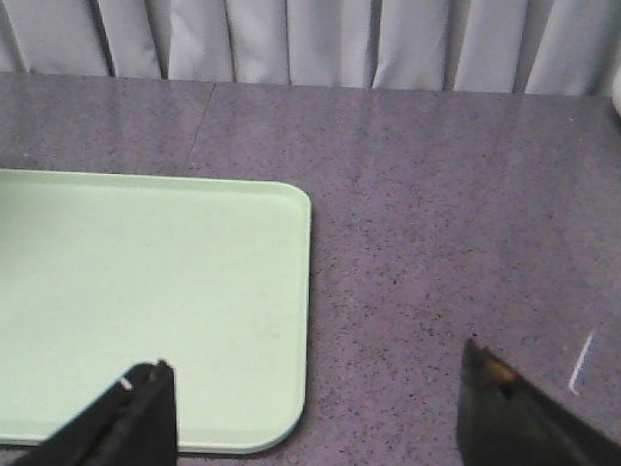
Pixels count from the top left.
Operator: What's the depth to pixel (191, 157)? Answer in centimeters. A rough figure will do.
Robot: 57
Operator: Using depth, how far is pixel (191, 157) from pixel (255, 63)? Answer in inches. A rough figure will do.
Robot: 7
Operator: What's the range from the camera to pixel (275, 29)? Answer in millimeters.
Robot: 672
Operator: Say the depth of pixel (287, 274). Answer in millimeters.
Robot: 434
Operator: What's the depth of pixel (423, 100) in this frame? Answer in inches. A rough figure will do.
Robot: 27
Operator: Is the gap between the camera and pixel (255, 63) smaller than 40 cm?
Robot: no
